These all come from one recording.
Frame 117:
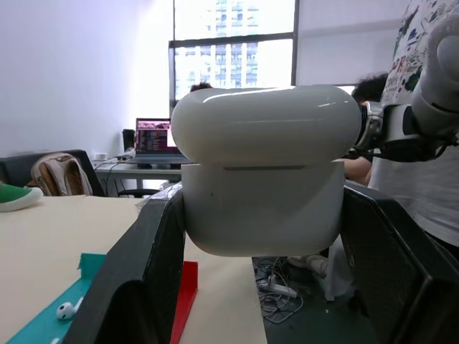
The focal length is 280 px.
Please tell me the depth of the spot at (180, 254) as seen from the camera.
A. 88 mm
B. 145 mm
A
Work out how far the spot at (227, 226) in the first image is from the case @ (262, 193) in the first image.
15 mm.
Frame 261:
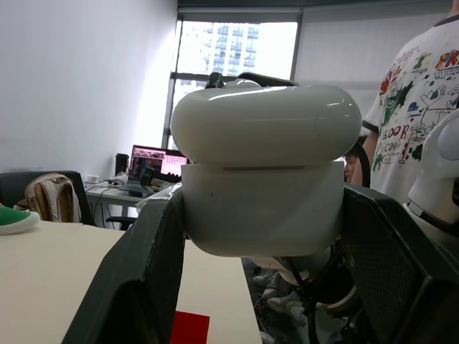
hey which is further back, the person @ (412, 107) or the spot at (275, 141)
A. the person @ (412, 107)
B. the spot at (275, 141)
A
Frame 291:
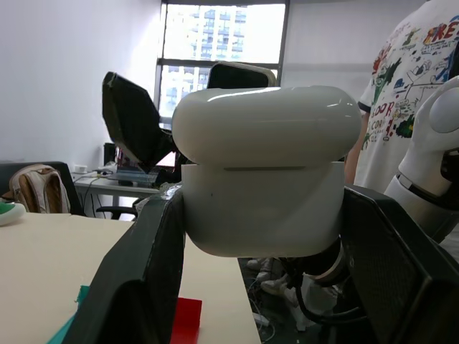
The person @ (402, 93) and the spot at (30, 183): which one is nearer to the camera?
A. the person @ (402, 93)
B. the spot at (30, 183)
A
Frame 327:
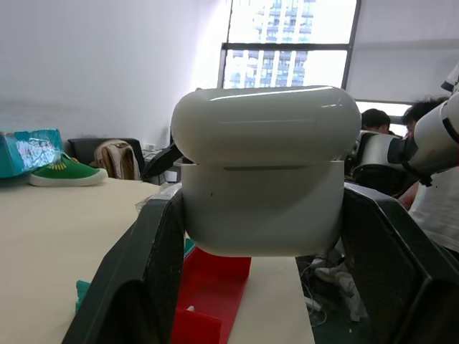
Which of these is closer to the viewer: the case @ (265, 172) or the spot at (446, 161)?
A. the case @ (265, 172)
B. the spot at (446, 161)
A
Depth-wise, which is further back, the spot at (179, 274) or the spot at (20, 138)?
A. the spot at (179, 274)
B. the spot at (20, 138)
B
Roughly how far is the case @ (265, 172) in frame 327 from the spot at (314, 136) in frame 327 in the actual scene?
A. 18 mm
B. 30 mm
A
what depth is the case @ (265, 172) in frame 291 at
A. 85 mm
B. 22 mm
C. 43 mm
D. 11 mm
A
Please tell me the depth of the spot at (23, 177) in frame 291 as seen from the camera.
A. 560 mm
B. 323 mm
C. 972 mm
C
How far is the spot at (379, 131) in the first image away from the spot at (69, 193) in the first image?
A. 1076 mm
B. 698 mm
A
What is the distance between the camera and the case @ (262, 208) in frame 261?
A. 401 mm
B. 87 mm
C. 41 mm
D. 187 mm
B
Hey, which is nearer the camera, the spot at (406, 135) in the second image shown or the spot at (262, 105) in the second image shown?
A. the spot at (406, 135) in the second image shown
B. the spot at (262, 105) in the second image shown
B
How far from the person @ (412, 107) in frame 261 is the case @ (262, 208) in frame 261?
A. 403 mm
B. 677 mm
B
